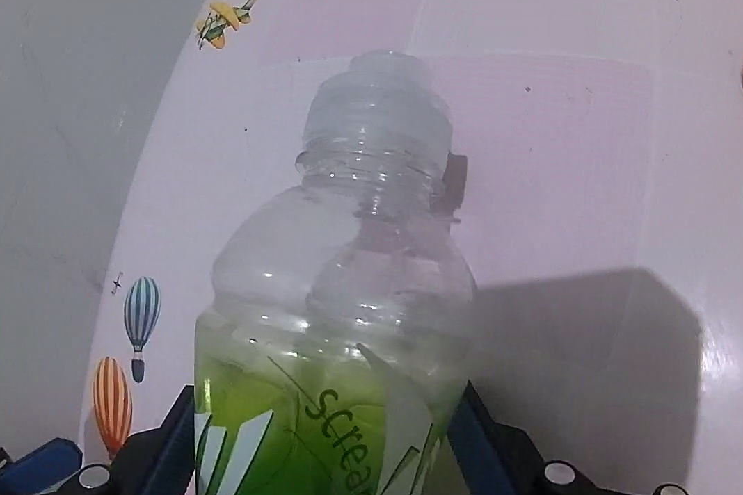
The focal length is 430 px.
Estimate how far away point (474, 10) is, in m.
0.146
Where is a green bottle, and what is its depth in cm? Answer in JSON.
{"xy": [333, 331], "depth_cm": 9.0}
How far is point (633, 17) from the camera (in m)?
0.101
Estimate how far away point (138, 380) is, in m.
0.267
